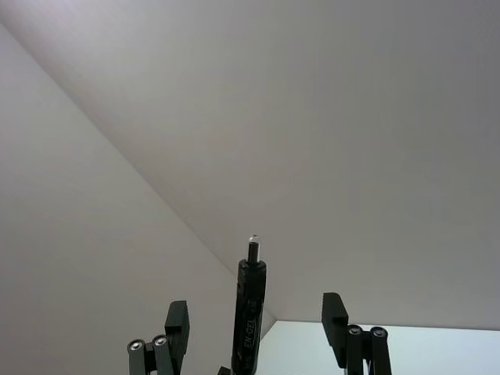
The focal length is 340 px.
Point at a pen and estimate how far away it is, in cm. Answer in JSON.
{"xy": [250, 311], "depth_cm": 14.9}
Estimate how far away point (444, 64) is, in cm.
26.5
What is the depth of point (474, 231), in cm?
35.1
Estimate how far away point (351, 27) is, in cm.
28.9
